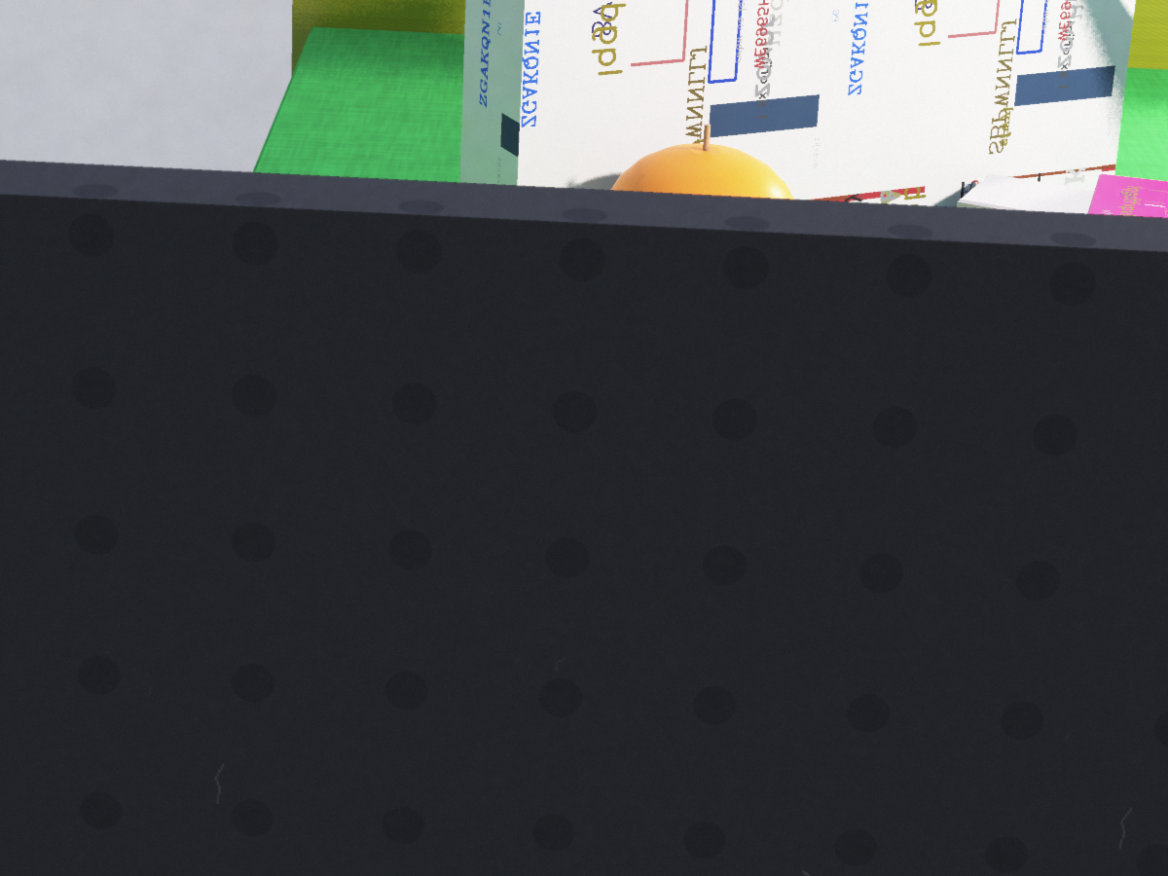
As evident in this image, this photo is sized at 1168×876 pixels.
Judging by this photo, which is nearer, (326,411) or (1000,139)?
(326,411)

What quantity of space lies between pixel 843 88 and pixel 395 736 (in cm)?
70.9

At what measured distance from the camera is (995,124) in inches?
49.45

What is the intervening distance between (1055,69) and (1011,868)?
0.754 metres

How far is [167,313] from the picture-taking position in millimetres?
516

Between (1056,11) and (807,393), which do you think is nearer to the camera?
(807,393)

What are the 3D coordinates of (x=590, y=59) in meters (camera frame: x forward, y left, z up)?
(1.152, -0.002, 0.148)

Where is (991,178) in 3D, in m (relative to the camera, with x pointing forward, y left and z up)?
(1.249, -0.173, 0.110)

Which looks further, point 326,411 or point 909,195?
point 909,195

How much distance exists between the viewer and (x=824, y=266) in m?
0.511

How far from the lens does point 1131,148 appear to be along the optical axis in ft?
4.722

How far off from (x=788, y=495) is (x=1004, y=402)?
4.2 centimetres

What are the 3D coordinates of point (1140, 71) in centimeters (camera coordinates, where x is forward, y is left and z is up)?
(157.9, -29.9, 19.7)

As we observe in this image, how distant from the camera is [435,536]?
1.744 ft

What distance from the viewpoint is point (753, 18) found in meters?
1.180

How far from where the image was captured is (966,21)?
1.230m

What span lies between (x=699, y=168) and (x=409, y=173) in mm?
256

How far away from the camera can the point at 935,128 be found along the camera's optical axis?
1242 mm

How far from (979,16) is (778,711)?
0.736 meters

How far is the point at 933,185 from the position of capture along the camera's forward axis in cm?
125.2

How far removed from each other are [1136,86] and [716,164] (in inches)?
19.49
